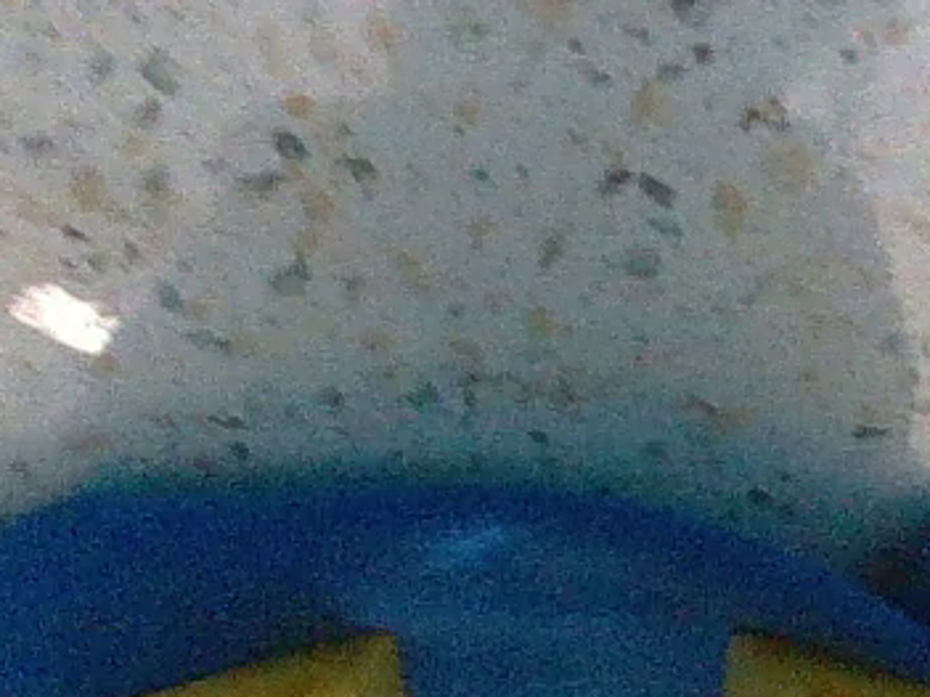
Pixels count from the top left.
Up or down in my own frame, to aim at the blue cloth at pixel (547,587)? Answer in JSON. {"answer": "up"}
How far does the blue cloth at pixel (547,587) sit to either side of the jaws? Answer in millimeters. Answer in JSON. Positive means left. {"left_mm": 1}
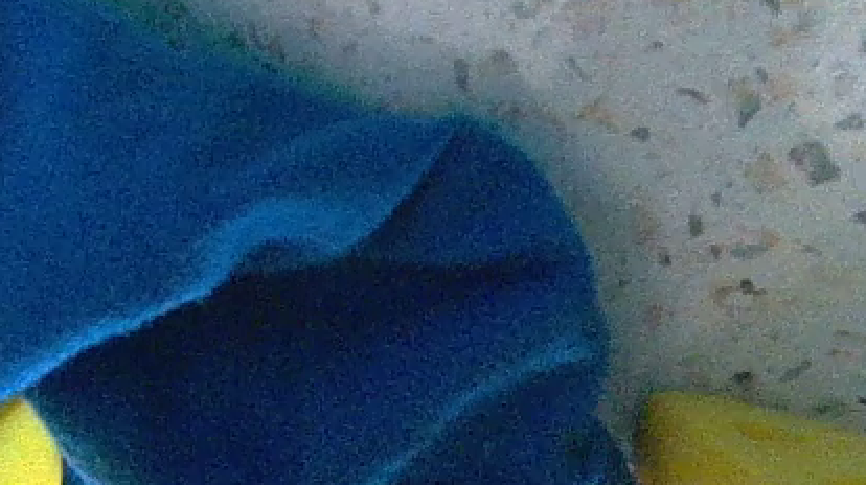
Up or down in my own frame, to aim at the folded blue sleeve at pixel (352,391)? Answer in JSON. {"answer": "up"}
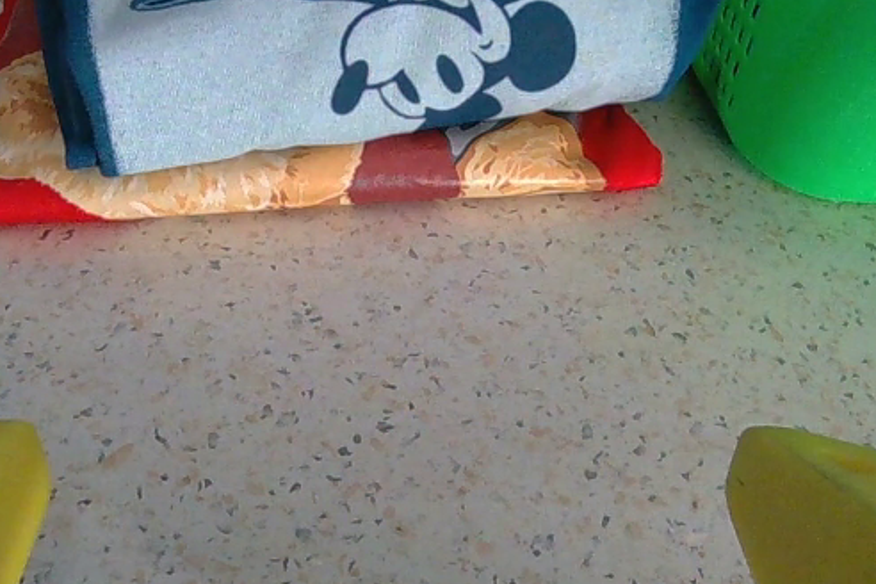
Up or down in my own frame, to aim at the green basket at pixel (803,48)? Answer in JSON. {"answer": "up"}
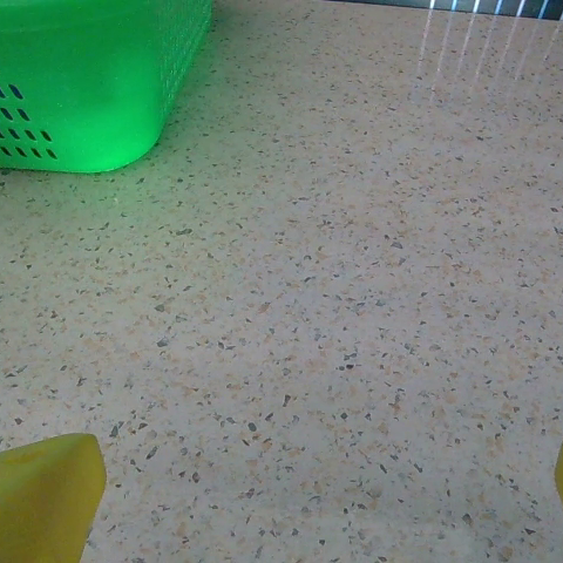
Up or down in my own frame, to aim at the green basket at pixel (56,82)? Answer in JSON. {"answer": "up"}
